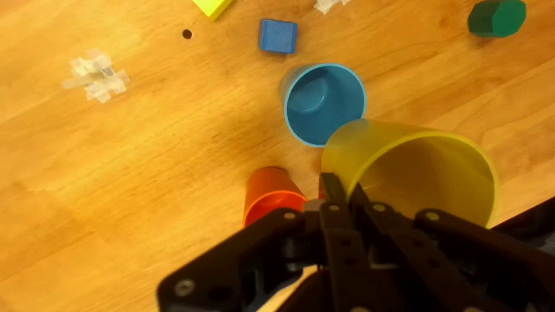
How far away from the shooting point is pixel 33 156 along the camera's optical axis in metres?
0.349

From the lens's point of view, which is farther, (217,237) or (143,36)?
(217,237)

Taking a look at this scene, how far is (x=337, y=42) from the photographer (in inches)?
13.98

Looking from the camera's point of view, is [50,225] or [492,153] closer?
[50,225]

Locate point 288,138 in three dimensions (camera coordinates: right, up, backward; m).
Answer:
(0.012, 0.023, -0.390)

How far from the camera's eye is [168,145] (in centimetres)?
36.8

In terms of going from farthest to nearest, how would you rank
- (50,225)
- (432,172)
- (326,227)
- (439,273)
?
(50,225), (432,172), (326,227), (439,273)

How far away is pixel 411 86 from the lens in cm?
39.0

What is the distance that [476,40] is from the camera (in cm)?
38.2

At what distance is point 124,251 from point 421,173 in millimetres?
378

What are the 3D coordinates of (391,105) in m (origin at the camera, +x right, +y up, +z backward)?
(0.140, 0.065, -0.396)

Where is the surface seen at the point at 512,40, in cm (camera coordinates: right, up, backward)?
(28.6, 14.3, -38.9)

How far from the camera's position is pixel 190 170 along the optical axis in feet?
1.262

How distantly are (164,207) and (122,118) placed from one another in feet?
0.394

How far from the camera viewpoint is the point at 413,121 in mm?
409

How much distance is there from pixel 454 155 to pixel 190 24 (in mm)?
275

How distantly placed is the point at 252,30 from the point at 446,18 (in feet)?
0.735

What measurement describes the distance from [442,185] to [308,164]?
0.234 m

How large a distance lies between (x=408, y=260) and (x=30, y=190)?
419mm

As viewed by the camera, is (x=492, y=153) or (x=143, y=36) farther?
(x=492, y=153)

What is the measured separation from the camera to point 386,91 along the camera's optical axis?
0.388m

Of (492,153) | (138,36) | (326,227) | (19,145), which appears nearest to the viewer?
(326,227)

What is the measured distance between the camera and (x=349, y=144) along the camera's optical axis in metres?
0.172
